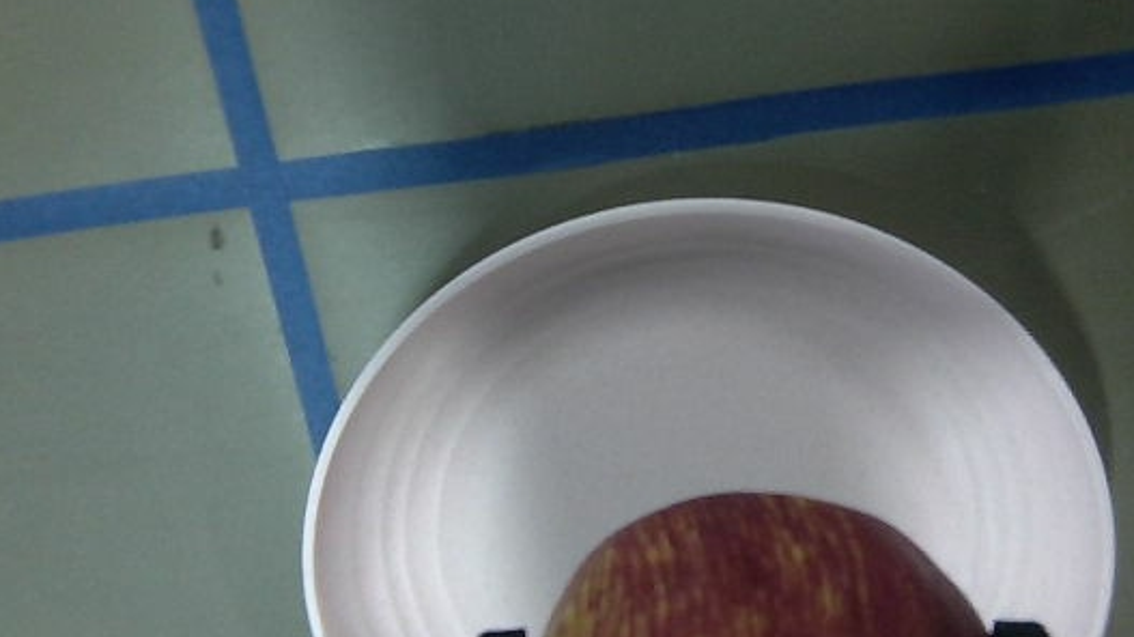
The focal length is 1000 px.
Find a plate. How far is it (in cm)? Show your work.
Position in the image: (640, 358)
Edge pixels: (310, 497), (1081, 414)
Span in pixels = √((1081 − 310)² + (497 − 414)²) = 775 px
Actual span ≈ 18.3 cm
Depth = focal length × actual span ÷ span in pixels = 1000 × 18.3 ÷ 775 = 23.6 cm
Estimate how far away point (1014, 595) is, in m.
0.26
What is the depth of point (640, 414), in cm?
25.7
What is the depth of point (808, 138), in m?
0.24
